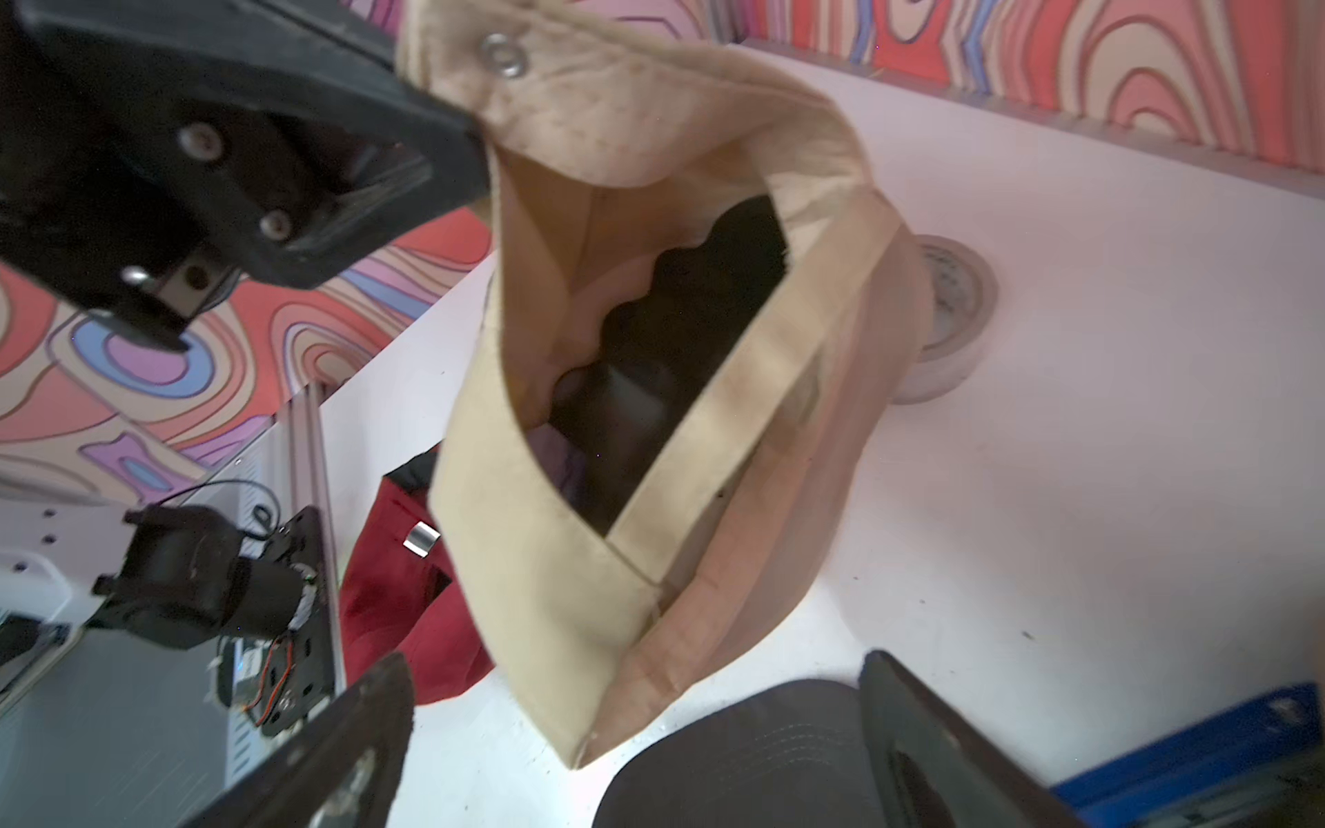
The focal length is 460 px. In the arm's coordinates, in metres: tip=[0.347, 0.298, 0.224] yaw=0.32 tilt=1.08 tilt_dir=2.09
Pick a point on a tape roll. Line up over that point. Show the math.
Tape roll: at (963, 277)
Spot straight below the gripper: (773, 718)
Gap right in the picture ≈ 0.156 m
Gap up in the picture ≈ 0.220 m
Picture right, in the arm's axes = (cos(yaw), sin(yaw)) = (cos(0.32), sin(0.32)) = (0.949, 0.315)
Picture up, in the arm's axes = (-sin(yaw), cos(yaw)) = (-0.315, 0.949)
Move = gap right × picture right + gap up × picture up = 0.156 × (0.949, 0.315) + 0.220 × (-0.315, 0.949) = (0.079, 0.258) m
Target = tip + move = (0.347, 0.298) + (0.079, 0.258) = (0.426, 0.556) m
Distance to move = √(0.079² + 0.258²) = 0.270 m
Lined up to begin with (within 0.02 m)? 0.270 ≥ 0.02, so no
